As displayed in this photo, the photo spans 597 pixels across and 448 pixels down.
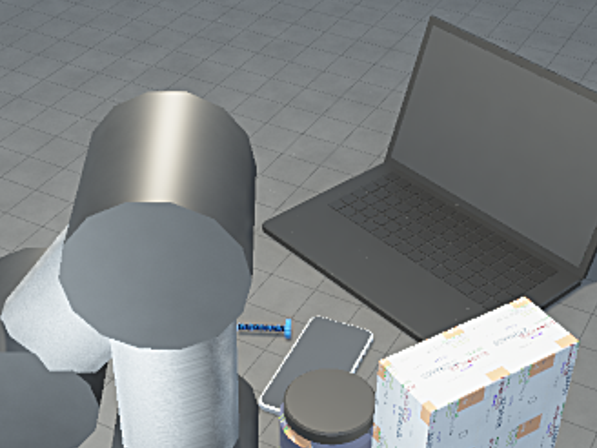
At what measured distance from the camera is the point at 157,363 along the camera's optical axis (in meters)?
0.658

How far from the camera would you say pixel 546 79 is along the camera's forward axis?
122.9cm

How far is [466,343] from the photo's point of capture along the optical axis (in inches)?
33.08

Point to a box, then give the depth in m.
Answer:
[465,436], 0.825 m

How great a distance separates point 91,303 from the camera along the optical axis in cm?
60.6

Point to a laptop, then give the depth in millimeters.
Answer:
(474, 190), 1313 millimeters

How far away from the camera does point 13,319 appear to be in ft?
2.391

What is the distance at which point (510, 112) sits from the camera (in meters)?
1.267

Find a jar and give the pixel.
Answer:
(326, 439)

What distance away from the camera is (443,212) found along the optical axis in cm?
131.8

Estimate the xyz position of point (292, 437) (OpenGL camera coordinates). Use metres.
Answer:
(-0.005, -0.182, -0.922)

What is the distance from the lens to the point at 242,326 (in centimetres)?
114.8

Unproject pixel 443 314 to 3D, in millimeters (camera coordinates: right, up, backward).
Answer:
(155, -97, -1168)
